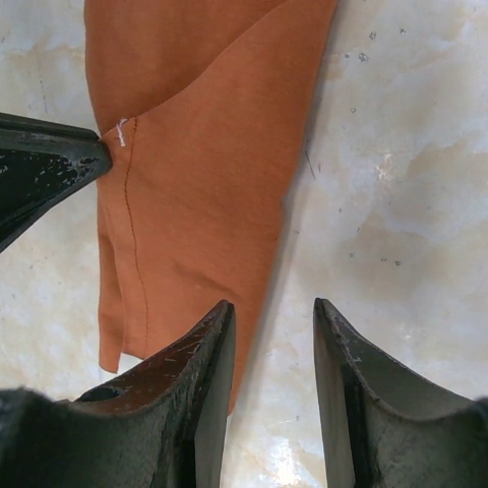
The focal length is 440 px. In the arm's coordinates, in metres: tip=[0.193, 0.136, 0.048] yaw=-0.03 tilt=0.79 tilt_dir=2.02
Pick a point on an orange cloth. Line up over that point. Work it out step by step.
Orange cloth: pixel (203, 65)
Spot straight below the gripper: (314, 280)
Offset right in the picture: about -0.046 m
Offset up in the picture: about 0.087 m
Picture right, in the arm's axes = (cos(yaw), sin(yaw)) = (cos(-0.03), sin(-0.03)) = (1.000, -0.030)
Picture up, in the arm's axes = (-sin(yaw), cos(yaw)) = (0.030, 1.000)
Move = offset right * picture right + offset up * picture up = -0.046 * (1.000, -0.030) + 0.087 * (0.030, 1.000) = (-0.043, 0.088) m
New position = tip + move = (0.193, 0.136) + (-0.043, 0.088) = (0.150, 0.224) m
Length of the move = sqrt((-0.043)^2 + 0.088^2) = 0.098 m
Lined up to begin with (within 0.02 m)? 0.098 >= 0.02, so no
